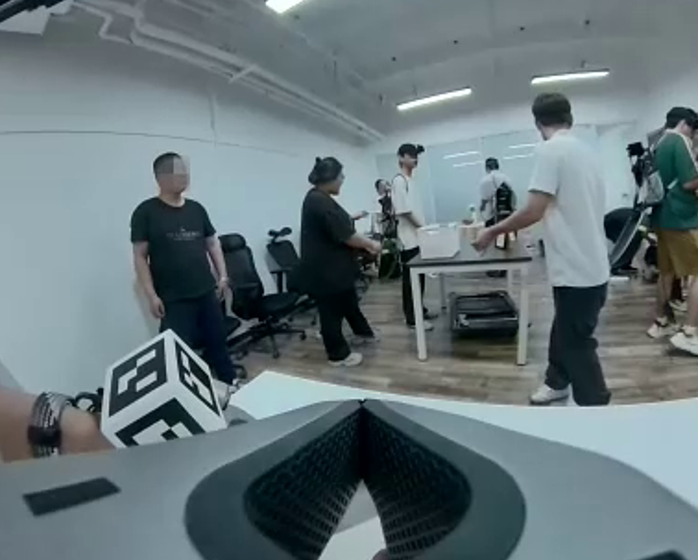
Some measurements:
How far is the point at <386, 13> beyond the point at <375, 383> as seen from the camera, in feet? 2.8
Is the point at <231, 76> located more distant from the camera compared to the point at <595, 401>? Yes.
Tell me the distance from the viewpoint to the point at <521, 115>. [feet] 13.6
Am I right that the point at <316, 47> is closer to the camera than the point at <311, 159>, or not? Yes.
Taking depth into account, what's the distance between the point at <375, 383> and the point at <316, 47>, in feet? 11.7
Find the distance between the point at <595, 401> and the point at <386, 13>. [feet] 14.5
